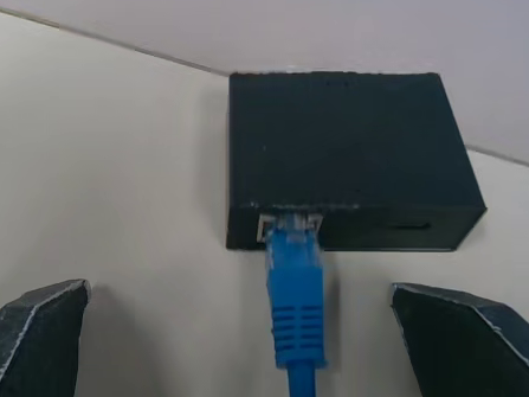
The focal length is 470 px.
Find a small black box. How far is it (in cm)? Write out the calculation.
Position in the image: (356, 149)
Edges: (229, 160), (469, 162)
Size in the image = √((469 − 229)² + (162 − 160)²) = 240 px
Actual size ≈ 5.2 cm
Distance from the camera = focal length × actual size ÷ size in the image = 470 × 5.2 ÷ 240 = 10.2 cm
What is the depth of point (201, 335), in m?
0.10
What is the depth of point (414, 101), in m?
0.11
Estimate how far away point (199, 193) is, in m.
0.12
